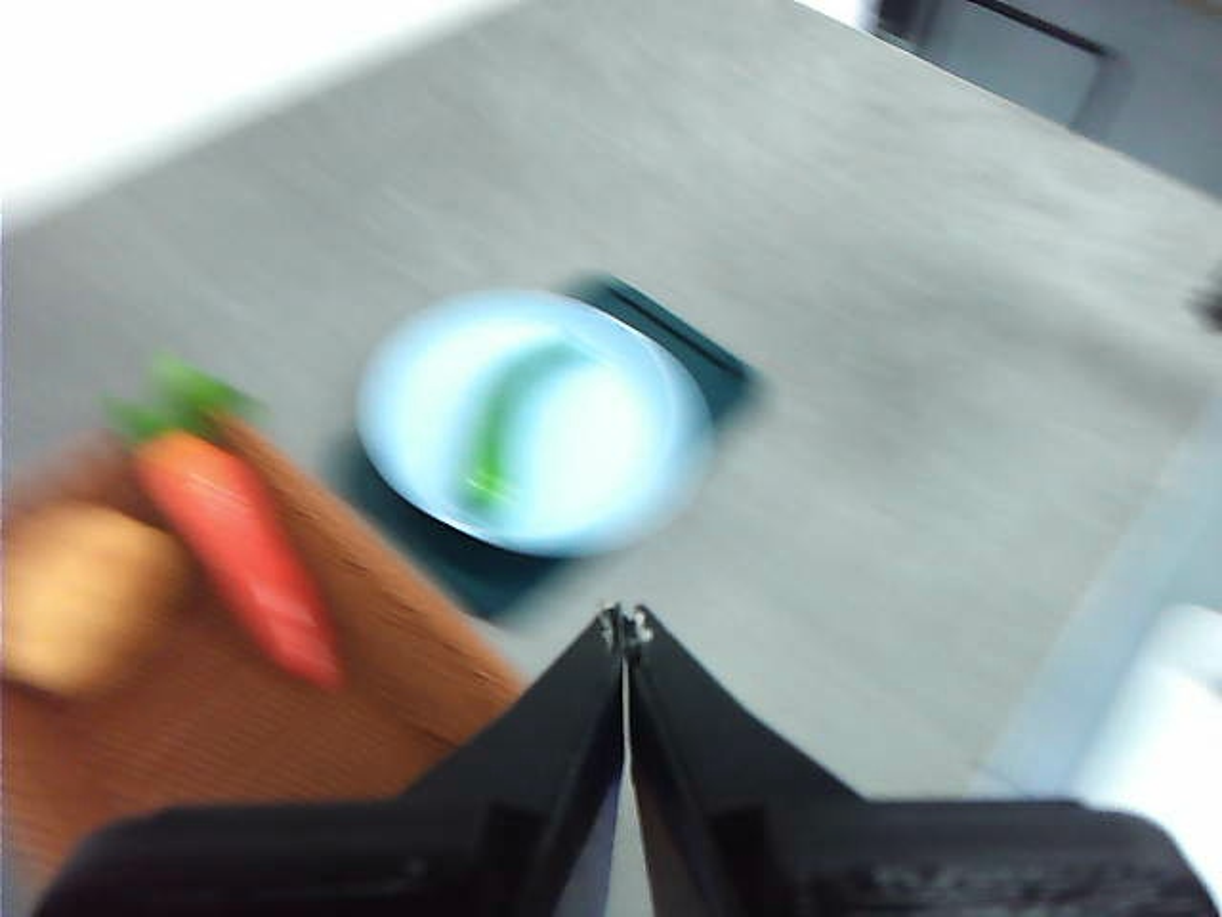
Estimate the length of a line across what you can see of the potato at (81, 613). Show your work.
Real span ≈ 9.2 cm
Opposite edges: (56, 693), (114, 511)
Span in pixels = sqrt((114 - 56)^2 + (693 - 511)^2) = 191 px
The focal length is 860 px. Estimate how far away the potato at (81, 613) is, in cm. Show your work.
Depth = focal length * real span / span in pixels = 860 * 9.2 / 191 = 41.4 cm
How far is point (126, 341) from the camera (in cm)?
61.3
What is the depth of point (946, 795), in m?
0.46
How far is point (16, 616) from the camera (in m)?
0.42
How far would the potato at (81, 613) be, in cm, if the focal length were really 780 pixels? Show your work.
Depth = focal length * real span / span in pixels = 780 * 9.2 / 191 = 37.6 cm
